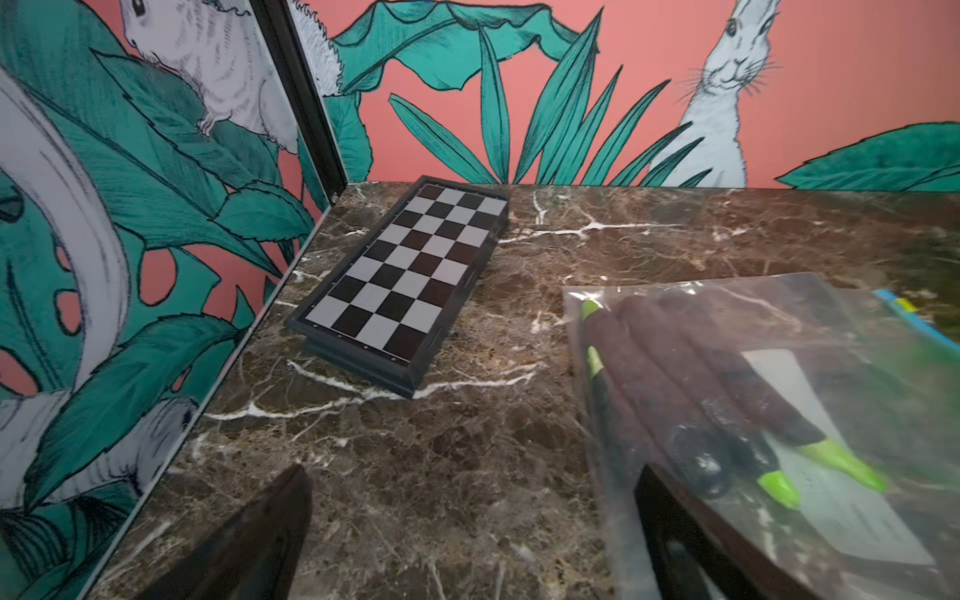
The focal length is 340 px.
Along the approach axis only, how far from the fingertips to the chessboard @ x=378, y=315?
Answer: The forward offset of the chessboard @ x=378, y=315 from the gripper's fingertips along the gripper's axis is 0.194 meters.
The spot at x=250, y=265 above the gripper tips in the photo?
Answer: Yes.
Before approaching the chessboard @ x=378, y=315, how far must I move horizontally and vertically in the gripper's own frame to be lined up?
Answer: The sideways and vertical offset from the gripper's axis to the chessboard @ x=378, y=315 is 0.082 meters left and 0.064 meters down.
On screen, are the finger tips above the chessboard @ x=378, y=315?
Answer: No.
